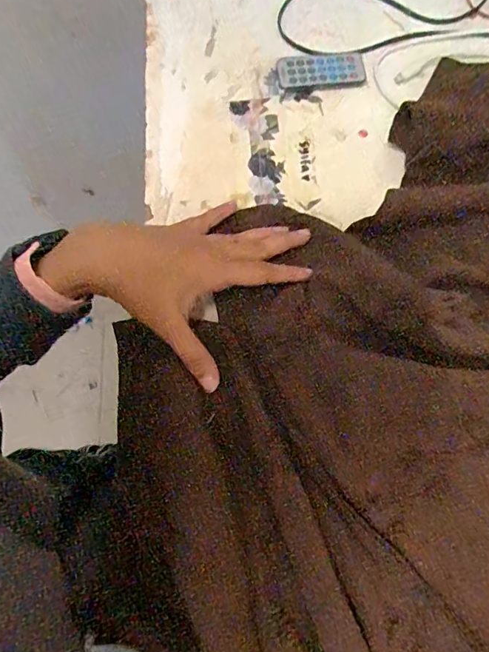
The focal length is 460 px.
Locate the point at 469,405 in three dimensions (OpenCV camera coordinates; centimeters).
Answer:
(16.3, 5.9, 31.8)

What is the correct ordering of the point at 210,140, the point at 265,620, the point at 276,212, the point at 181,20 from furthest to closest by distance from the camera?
the point at 181,20 → the point at 210,140 → the point at 276,212 → the point at 265,620

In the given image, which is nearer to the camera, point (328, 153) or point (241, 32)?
point (328, 153)

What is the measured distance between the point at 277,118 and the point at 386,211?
0.533 ft

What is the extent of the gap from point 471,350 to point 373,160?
0.205 m

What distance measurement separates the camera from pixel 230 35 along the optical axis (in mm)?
495

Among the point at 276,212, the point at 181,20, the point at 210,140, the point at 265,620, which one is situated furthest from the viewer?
the point at 181,20

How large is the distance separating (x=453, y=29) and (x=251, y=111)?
229mm

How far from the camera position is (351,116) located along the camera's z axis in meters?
0.456

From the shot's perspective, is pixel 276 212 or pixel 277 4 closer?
pixel 276 212

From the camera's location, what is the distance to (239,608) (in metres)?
0.316

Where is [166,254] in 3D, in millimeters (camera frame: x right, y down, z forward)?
(-55, -49, 350)

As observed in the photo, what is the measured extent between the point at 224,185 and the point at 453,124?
0.203 m

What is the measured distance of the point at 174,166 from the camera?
45.2 centimetres

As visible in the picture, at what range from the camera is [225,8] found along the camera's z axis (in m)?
0.514

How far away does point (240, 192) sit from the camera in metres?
0.427

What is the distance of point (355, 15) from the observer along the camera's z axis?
0.516 metres

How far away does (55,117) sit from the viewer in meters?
0.677

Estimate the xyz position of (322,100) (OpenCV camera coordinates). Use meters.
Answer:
(0.079, -0.215, 0.468)

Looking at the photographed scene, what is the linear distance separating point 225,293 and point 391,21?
15.00 inches

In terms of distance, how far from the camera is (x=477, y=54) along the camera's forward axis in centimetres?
47.1

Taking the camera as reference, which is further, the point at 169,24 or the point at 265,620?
the point at 169,24

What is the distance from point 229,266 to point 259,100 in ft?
0.654
